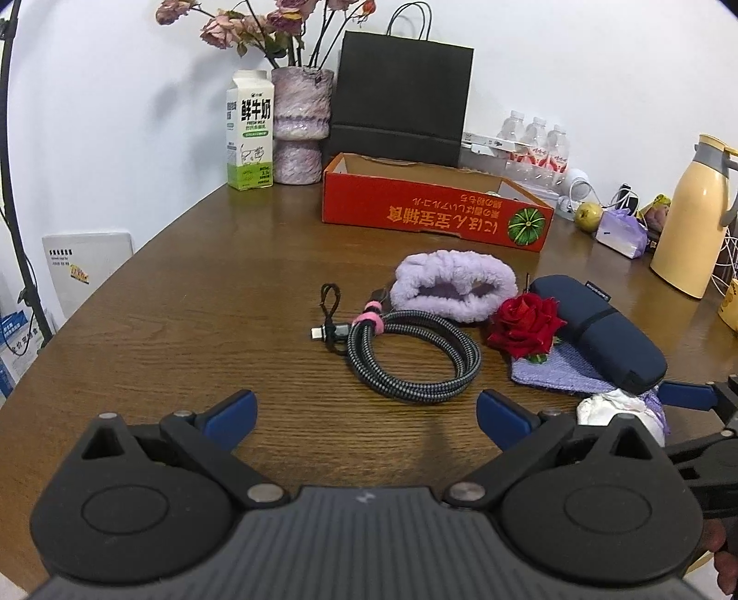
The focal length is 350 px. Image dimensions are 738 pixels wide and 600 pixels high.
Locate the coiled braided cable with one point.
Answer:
(410, 350)

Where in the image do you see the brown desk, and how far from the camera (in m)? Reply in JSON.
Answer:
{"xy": [184, 295], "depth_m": 0.272}

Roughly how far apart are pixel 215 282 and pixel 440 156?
1.646ft

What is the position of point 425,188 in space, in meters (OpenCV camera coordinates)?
(0.075, -0.152, 0.418)

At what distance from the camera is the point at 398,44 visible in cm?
50.2

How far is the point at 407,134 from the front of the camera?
593mm

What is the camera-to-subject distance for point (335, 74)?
2.009 feet

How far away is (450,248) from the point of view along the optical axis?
16.66 inches

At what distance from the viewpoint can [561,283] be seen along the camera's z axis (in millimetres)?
265

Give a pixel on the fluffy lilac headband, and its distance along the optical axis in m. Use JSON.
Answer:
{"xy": [455, 288], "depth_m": 0.260}

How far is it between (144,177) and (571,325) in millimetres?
932

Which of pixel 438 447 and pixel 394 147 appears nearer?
pixel 438 447

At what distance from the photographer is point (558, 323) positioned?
8.82 inches

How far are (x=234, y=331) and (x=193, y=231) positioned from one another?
0.766ft

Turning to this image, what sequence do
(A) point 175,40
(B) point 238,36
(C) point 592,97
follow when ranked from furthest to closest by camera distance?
1. (C) point 592,97
2. (A) point 175,40
3. (B) point 238,36

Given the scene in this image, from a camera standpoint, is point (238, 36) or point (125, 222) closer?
point (238, 36)

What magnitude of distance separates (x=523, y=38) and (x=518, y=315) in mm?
750

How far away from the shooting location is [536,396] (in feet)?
0.687

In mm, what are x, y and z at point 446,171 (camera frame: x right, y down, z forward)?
(153, -260, 611)

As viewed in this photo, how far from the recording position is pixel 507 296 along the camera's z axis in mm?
251
